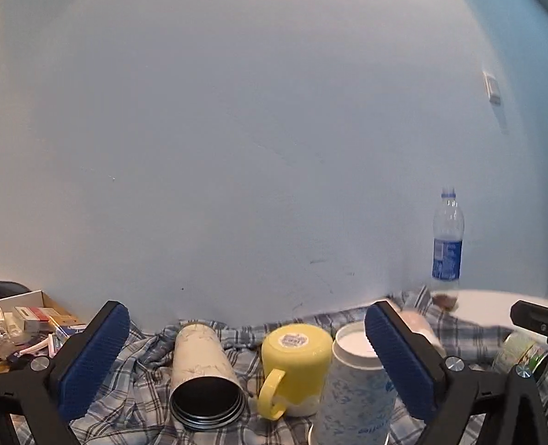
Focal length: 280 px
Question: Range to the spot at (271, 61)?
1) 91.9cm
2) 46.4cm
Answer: 2

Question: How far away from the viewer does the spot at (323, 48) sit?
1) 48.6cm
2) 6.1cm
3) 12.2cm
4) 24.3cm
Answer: 1

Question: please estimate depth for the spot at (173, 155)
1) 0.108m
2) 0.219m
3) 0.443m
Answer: 3

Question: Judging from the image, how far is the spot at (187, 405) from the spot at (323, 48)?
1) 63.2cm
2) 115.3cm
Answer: 1

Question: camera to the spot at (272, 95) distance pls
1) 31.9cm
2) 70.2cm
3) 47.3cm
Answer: 3

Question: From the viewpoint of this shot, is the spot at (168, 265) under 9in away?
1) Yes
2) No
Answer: 2

